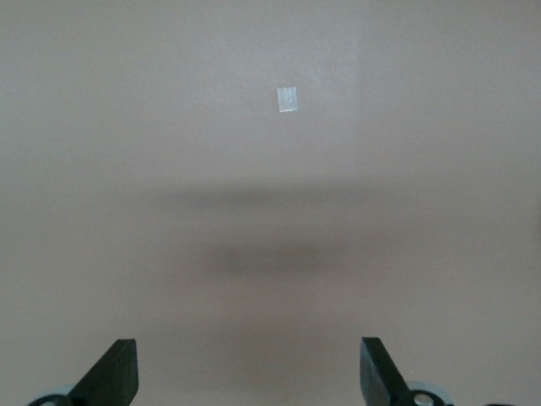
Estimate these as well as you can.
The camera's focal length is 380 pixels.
> depth of point (x=469, y=28)
Measure in centimeters.
46.3
> In this photo, does point (x=242, y=275) lie less than 100 centimetres from the point the shot was taken from?
yes
> how far between point (x=173, y=228) and point (x=212, y=281)
Measure in centimeters.
9.3
> camera to point (x=331, y=55) distance pls
Measure in centimeters.
47.4
> Determine the distance from point (x=469, y=28) to point (x=331, y=55). Measure in centimeters.
17.2
